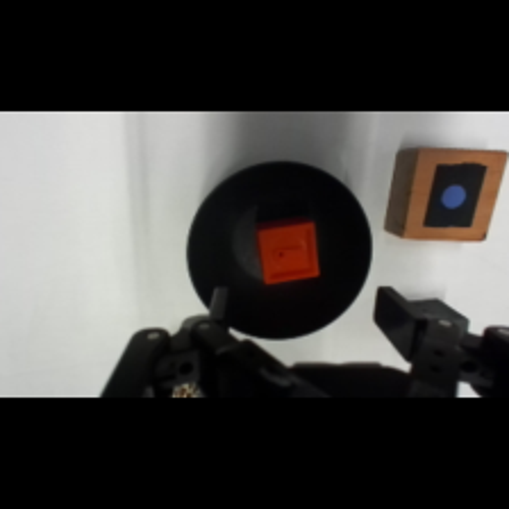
[request] How far away does the black bowl sit from the point where this was shot in inches?
[reply] 11.0 inches
[request] gripper aperture needed for the red cube in inches?
[reply] 2.2 inches
[request] what is distance of the red cube to the camera
Use inches.
[reply] 10.8 inches
